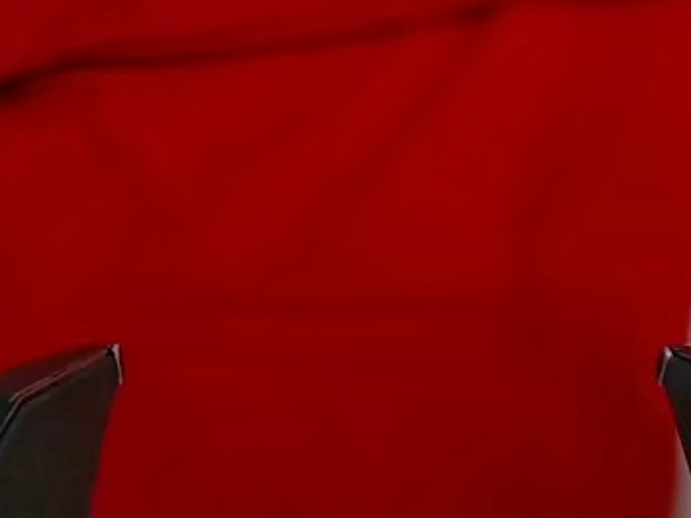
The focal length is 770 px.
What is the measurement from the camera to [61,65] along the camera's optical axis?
257 millimetres

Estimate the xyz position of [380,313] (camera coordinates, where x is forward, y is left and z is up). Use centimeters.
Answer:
(16.1, -0.7, -1.2)

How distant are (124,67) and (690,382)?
7.95 inches

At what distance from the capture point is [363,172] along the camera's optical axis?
0.18m

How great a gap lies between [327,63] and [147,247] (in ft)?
0.22

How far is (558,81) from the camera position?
170 mm

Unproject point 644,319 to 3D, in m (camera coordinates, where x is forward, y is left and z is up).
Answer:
(0.138, -0.054, -0.011)

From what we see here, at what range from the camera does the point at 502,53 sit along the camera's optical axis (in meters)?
0.18

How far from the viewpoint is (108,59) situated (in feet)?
0.81

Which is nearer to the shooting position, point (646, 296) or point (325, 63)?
point (646, 296)

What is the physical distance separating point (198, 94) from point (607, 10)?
0.11 m

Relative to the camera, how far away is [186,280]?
0.19 meters

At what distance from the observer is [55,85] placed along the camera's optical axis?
0.26 metres

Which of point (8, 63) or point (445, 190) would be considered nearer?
point (445, 190)

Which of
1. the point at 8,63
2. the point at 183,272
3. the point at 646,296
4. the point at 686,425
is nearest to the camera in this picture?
the point at 686,425

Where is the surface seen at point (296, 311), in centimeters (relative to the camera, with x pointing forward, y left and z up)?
(17.1, 1.1, -1.2)

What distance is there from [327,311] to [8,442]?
0.10m

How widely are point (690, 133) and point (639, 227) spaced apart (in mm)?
23

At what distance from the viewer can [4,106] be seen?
10.36 inches

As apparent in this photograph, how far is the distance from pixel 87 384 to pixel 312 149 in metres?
0.11

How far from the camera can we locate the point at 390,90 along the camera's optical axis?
7.53 inches

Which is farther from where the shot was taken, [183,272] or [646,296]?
[183,272]

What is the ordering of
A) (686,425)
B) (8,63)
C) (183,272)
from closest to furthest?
(686,425), (183,272), (8,63)
